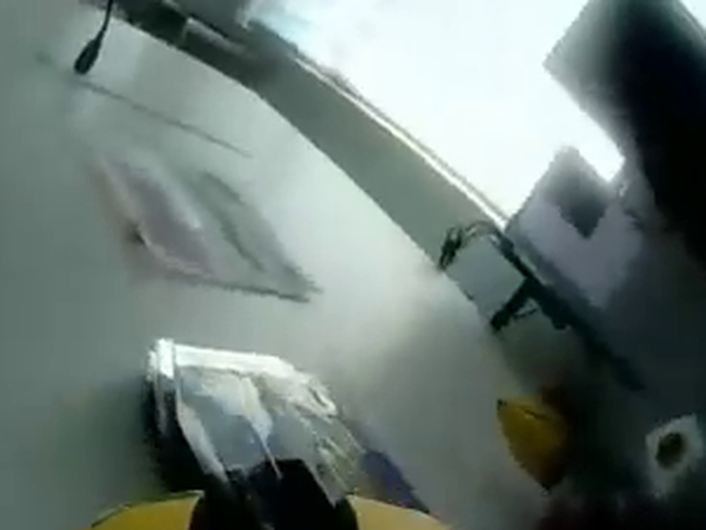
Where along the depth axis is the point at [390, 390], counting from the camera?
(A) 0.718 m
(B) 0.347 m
(B) 0.347 m
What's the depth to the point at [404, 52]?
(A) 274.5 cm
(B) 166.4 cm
(B) 166.4 cm
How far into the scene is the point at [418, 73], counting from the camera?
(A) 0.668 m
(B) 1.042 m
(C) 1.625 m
(C) 1.625 m
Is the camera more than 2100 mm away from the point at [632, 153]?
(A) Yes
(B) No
(B) No
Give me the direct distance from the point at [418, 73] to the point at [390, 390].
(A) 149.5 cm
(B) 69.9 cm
(A) 149.5 cm
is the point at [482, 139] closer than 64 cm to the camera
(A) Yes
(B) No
(B) No
